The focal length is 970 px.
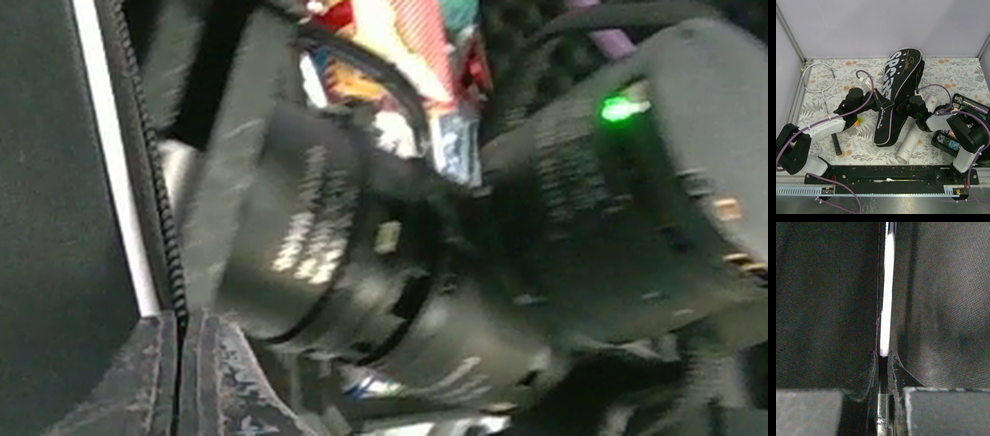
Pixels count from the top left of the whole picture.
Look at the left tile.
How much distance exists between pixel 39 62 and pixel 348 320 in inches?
4.02

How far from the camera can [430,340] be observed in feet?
0.780

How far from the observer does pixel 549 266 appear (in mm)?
218

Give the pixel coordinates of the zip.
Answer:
[158,178]

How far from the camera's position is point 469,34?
0.587 metres

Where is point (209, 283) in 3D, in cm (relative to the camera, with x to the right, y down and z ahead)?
(-3.6, 1.3, 19.3)

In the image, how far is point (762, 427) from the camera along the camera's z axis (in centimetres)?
27.1

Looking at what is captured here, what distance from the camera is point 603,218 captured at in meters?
0.203

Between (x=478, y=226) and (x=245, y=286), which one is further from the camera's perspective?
(x=478, y=226)

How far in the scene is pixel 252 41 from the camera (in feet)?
0.666

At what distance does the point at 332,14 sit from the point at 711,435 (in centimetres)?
26.6

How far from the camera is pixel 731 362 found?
0.275 metres

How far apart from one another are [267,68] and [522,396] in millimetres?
114

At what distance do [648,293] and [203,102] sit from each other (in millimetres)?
100

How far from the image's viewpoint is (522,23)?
62.0 centimetres

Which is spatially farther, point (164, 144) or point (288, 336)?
point (288, 336)

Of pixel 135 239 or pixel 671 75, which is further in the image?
pixel 671 75

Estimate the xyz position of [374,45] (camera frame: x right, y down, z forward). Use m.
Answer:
(-0.006, -0.081, 0.465)
